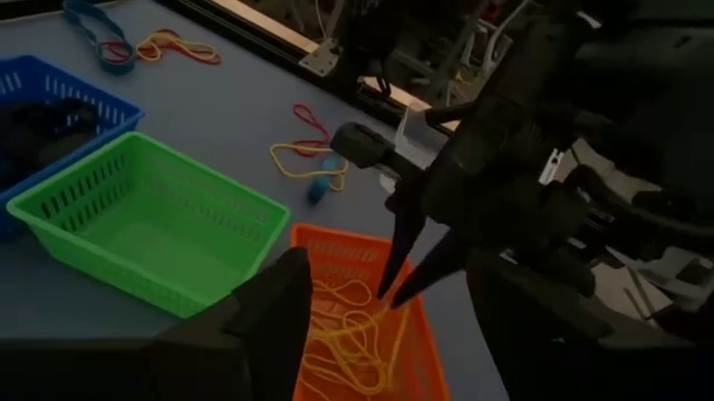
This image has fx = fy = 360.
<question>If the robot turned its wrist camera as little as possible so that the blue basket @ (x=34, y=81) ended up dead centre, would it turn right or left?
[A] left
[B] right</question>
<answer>[A]</answer>
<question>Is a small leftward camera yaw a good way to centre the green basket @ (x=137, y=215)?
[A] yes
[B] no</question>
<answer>[A]</answer>
